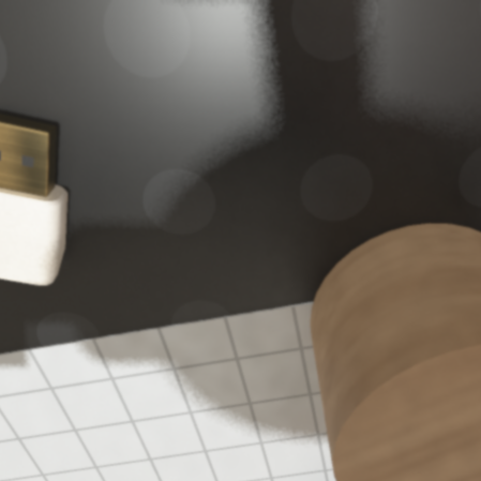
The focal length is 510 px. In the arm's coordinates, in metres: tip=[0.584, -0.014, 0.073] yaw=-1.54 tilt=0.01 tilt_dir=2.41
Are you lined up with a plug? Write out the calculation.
Plug: at (15, 200)
Going straight down, the gripper lands at: (292, 286)
Offset right in the picture ≈ -0.050 m
Offset up in the picture ≈ 0.024 m
Picture right, in the arm's axes = (cos(yaw), sin(yaw)) = (cos(-1.54), sin(-1.54)) = (0.031, -1.000)
Picture up, in the arm's axes = (-sin(yaw), cos(yaw)) = (1.000, 0.031)
Move = offset right × picture right + offset up × picture up = -0.050 × (0.031, -1.000) + 0.024 × (1.000, 0.031) = (0.022, 0.051) m
Target = tip + move = (0.584, -0.014) + (0.022, 0.051) = (0.606, 0.037) m
Length of the move = √(0.022² + 0.051²) = 0.056 m
Lined up (within 0.02 m)? 0.056 ≥ 0.02, so no
